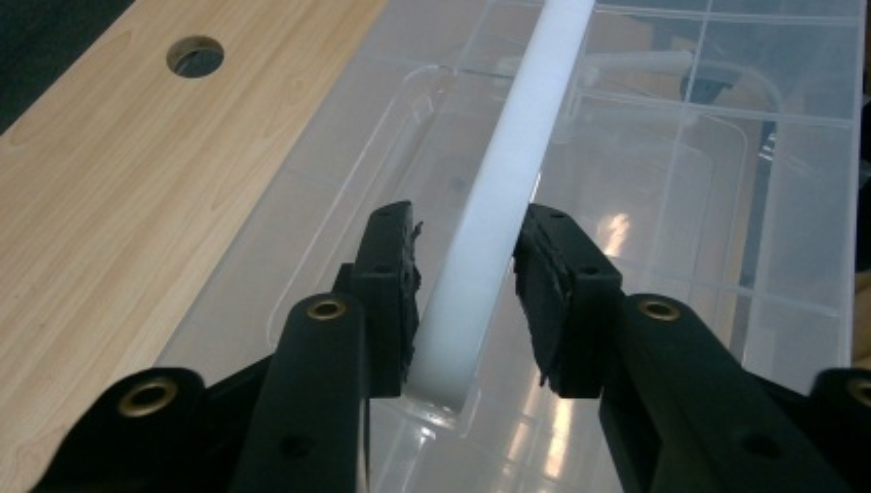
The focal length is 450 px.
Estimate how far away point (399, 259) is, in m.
0.087
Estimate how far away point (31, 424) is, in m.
0.286
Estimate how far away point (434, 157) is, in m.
0.383
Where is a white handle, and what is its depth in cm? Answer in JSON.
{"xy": [504, 175], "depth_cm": 10.5}
